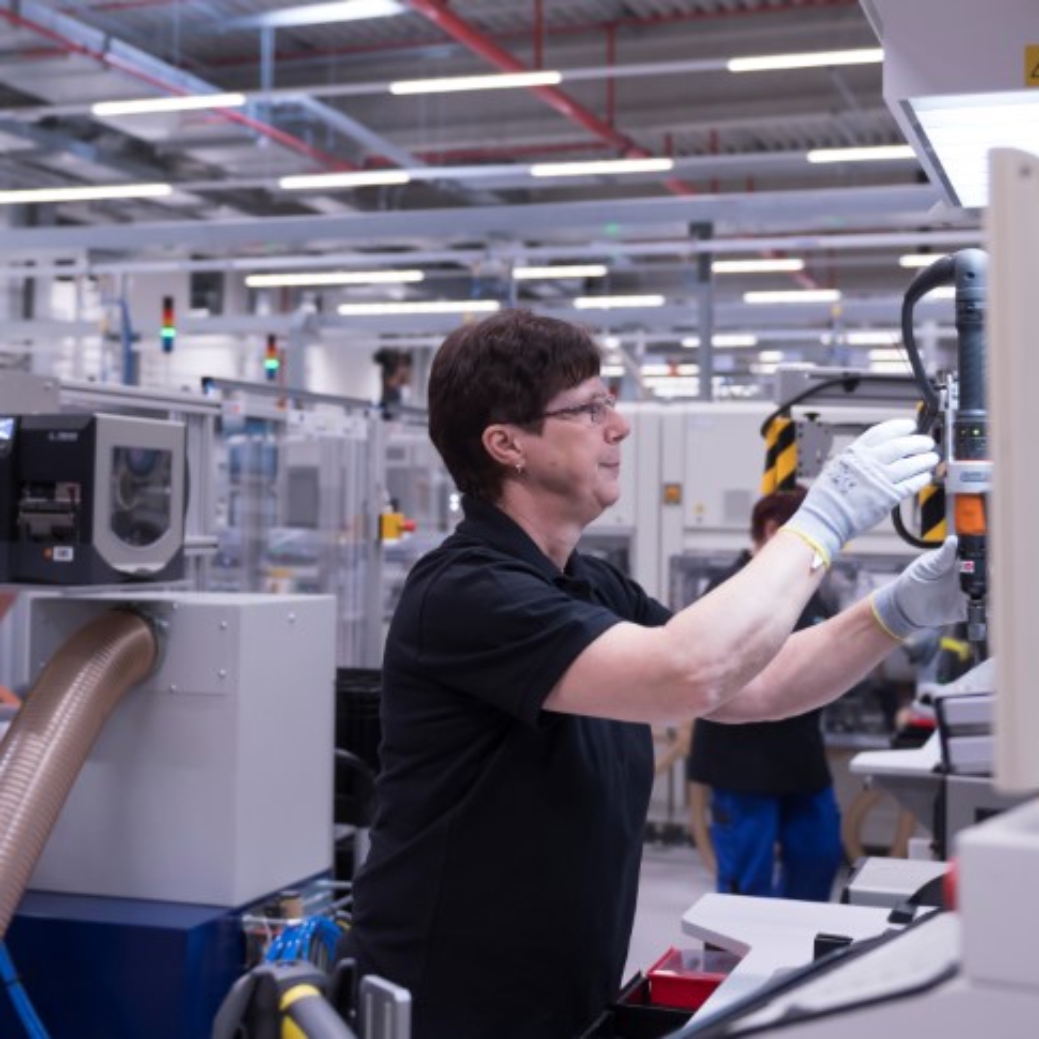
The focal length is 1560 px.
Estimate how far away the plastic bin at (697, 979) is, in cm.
194.5
